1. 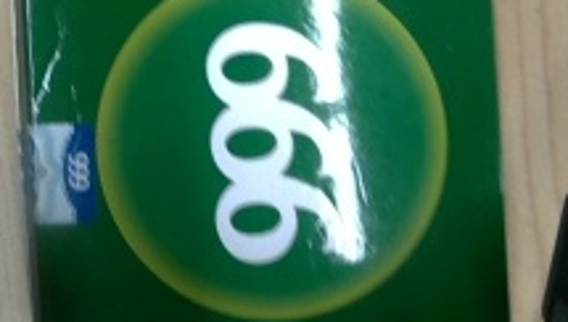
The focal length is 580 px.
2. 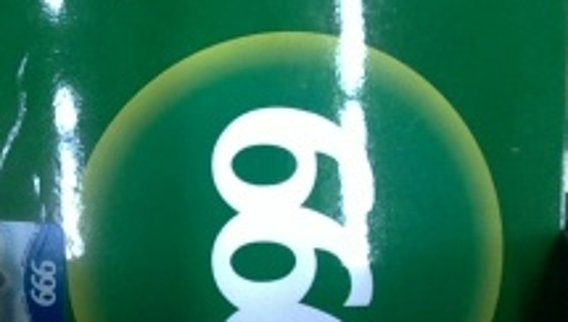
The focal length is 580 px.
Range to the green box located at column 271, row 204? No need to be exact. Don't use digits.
seven centimetres
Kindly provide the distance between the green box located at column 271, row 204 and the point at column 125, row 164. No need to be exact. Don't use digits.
two centimetres
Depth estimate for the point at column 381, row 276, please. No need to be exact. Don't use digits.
eight centimetres
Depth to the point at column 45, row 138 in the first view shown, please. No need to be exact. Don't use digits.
eight centimetres
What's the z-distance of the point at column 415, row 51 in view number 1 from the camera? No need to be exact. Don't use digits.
nine centimetres
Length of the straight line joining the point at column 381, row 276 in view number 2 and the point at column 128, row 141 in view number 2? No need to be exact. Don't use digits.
four centimetres
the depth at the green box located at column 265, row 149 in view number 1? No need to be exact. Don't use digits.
nine centimetres
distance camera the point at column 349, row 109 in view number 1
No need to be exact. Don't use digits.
nine centimetres
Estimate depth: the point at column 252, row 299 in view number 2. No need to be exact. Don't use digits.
seven centimetres
